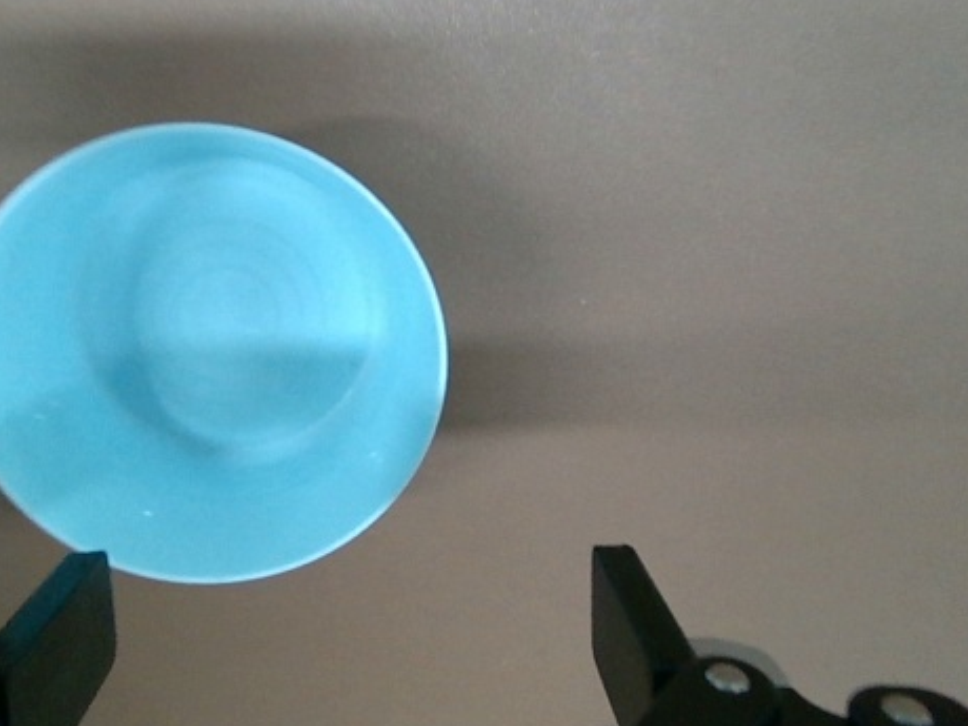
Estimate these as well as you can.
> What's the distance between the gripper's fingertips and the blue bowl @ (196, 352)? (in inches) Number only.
4
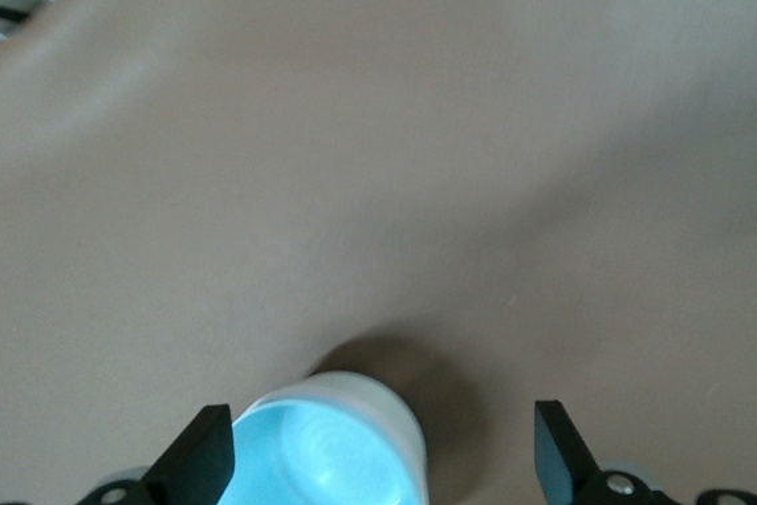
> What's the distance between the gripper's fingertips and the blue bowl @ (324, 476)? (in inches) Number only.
7
